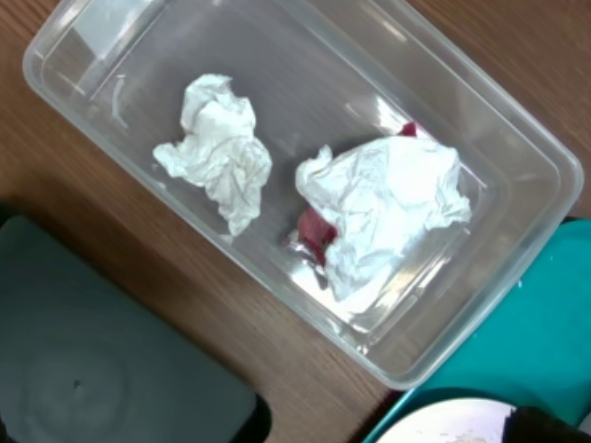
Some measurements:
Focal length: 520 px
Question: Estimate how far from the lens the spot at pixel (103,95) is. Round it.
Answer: 40 centimeters

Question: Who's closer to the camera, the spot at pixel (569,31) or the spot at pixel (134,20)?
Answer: the spot at pixel (134,20)

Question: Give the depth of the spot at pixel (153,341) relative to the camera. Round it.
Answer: 40 centimeters

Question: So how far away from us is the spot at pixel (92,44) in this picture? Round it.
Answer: 35 centimeters

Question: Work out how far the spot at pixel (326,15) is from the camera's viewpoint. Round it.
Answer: 41 centimeters

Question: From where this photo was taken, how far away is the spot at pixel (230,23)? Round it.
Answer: 42 centimeters

